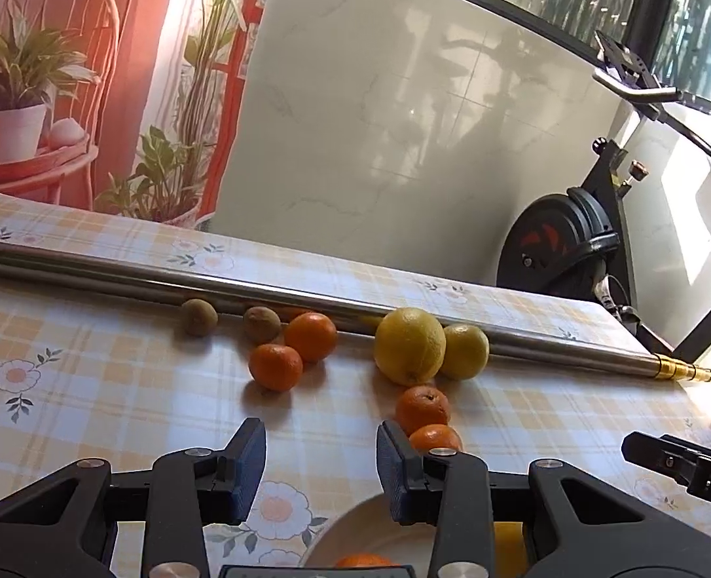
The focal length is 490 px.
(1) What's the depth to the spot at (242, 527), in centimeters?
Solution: 21.9cm
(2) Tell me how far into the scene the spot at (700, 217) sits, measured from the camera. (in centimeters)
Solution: 115.0cm
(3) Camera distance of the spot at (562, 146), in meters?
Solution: 1.582m
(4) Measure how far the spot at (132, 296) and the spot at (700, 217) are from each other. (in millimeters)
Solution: 1437mm
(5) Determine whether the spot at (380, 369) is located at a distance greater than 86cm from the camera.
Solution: no
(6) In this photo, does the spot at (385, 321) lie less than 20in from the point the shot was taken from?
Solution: yes
